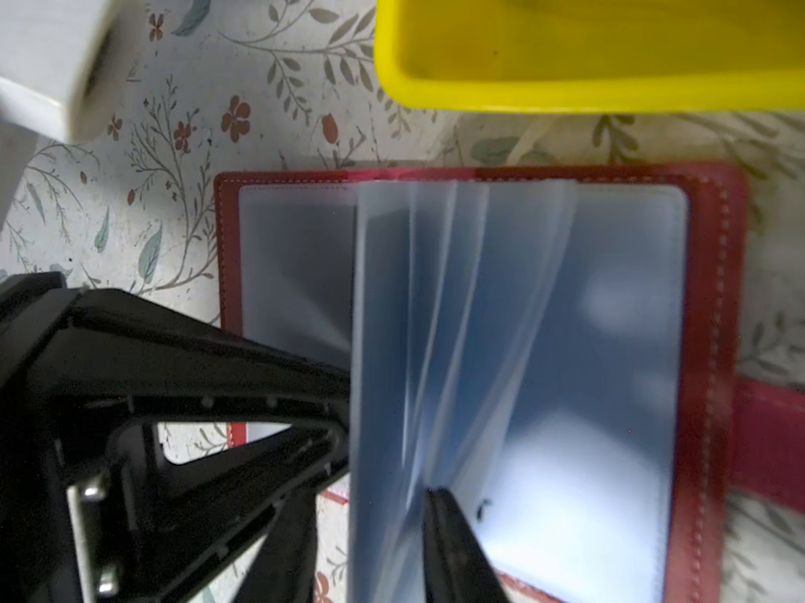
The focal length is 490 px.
[request] What forward distance along the gripper's pointing direction separates the fingertips from the card holder at pixel [708, 340]? In inches, please. Format: JSON
[reply] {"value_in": 0.8}
[request] In the image from the wrist camera, what shift lines the gripper up on the card holder at pixel [708, 340]? In inches, please. Format: JSON Use signs: + is right and down.
[reply] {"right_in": 2.8, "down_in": -0.9}
